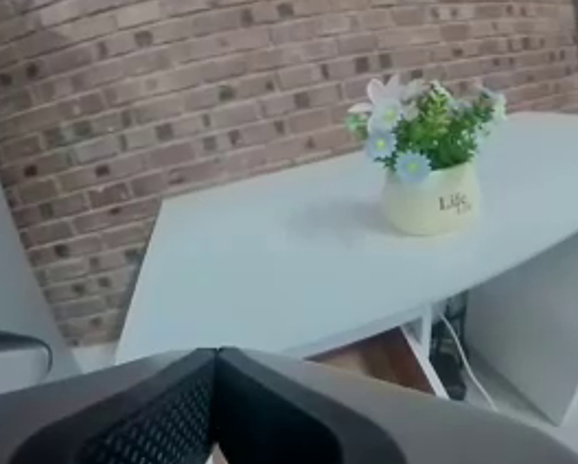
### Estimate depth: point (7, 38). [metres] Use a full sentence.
The estimated depth of point (7, 38) from the camera is 0.519 metres.

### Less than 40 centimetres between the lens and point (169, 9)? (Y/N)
N.

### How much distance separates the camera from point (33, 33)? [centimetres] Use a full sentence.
Point (33, 33) has a depth from the camera of 53.9 centimetres.

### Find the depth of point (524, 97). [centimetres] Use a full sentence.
In camera coordinates, point (524, 97) has a depth of 102.0 centimetres.

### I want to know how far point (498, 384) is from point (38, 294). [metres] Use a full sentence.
Measured in 3D, the distance from point (498, 384) to point (38, 294) is 1.338 metres.

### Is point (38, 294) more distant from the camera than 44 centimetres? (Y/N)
Y.

